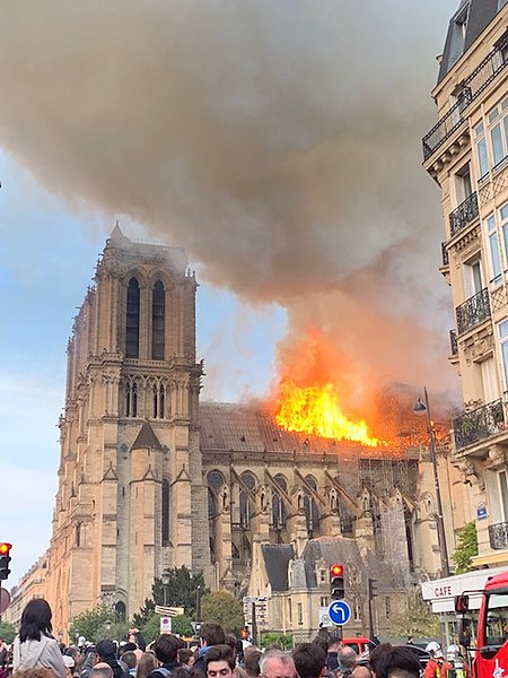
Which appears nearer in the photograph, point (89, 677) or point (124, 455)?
point (89, 677)

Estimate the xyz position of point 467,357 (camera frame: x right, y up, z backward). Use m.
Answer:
(5.42, -0.47, -19.97)

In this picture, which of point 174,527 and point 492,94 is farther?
point 174,527

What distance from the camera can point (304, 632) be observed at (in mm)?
64438

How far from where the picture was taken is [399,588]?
6988 cm

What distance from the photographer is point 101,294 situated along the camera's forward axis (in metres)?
77.1

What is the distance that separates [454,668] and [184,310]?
63.2m

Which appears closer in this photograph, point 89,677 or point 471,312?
point 89,677

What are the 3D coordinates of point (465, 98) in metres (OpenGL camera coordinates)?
(5.59, 6.33, -20.81)

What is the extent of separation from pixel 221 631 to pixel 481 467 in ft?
40.4

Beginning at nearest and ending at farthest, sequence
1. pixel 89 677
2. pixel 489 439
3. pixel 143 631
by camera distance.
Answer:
pixel 89 677, pixel 489 439, pixel 143 631

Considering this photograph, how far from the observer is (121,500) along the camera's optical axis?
70812 mm

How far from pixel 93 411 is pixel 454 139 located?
189ft

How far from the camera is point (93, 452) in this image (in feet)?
238

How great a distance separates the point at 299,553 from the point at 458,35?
57015mm

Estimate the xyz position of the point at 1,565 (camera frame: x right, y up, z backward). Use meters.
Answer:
(-4.72, -4.24, -14.77)

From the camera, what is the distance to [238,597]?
71.0 m

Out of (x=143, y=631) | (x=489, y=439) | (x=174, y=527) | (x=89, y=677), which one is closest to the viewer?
(x=89, y=677)

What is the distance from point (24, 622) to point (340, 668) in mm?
4226

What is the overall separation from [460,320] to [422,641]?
2313 centimetres

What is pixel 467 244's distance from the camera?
2023cm

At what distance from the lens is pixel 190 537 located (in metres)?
69.9

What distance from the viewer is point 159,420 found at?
75.1 meters
